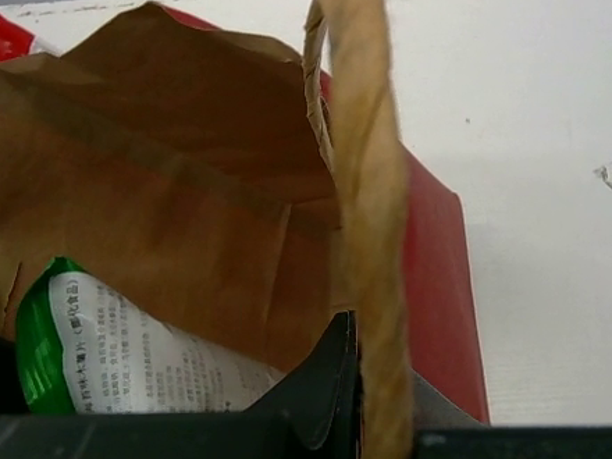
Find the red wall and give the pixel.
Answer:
[441, 284]

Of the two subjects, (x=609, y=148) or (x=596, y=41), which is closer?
(x=609, y=148)

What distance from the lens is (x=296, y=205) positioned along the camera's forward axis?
39.6 centimetres

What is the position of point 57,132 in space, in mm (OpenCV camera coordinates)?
(-119, -46, 277)

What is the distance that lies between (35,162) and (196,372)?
13.5cm

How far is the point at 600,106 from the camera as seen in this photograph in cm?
45.9

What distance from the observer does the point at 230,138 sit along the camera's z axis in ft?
0.98

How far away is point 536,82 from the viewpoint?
481 mm

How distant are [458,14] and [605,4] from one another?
0.14 m

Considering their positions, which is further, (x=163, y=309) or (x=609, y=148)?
(x=609, y=148)

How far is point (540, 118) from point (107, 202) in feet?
1.18

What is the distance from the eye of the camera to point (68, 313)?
0.21 m

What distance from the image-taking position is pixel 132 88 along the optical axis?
0.831 ft

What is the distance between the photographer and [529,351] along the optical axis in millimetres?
382

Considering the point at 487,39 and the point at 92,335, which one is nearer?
the point at 92,335

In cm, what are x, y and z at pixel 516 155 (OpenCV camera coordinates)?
(18.0, -6.4, 45.4)

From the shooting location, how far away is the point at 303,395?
0.09 meters

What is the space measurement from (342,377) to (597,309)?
35.6 cm
